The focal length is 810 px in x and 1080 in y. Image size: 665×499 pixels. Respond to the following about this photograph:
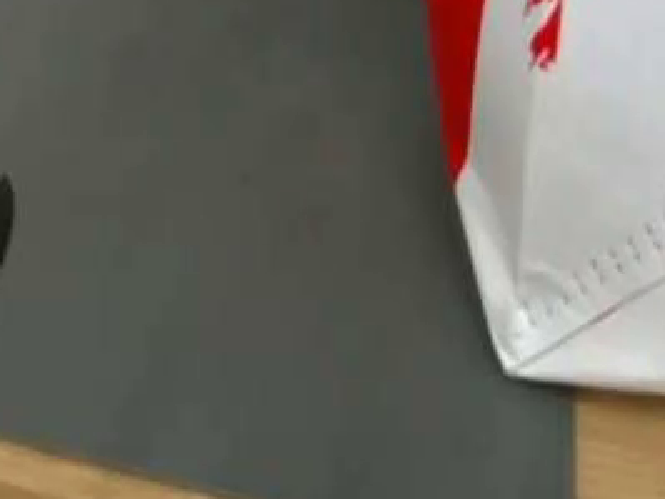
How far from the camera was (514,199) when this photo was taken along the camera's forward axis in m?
0.218

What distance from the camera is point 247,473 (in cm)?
21.6

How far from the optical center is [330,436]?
0.223 meters

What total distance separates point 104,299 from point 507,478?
0.425 feet

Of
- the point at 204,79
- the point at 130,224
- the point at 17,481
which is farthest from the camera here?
the point at 204,79

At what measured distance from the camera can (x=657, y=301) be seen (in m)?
0.212

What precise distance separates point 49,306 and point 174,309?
0.041 meters

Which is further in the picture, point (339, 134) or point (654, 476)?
point (339, 134)

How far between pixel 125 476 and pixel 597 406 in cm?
13.2

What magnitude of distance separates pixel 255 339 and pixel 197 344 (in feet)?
0.058

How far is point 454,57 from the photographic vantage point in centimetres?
23.0

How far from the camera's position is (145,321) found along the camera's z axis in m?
0.252

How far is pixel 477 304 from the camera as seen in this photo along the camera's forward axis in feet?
0.837

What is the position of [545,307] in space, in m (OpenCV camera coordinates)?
(0.057, 0.012, 0.224)

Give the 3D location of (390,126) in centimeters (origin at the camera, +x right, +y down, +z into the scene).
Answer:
(2.2, -3.6, 31.8)

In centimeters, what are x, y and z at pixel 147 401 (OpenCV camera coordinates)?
(-5.3, 3.3, 23.1)

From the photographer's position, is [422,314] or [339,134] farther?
[339,134]

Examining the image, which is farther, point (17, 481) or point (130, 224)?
point (130, 224)

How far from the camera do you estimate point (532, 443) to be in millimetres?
224

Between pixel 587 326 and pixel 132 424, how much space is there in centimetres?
12.5

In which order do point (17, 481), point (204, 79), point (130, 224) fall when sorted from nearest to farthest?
point (17, 481) < point (130, 224) < point (204, 79)

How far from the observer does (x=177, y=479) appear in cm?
21.5

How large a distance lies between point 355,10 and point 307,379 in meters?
0.185
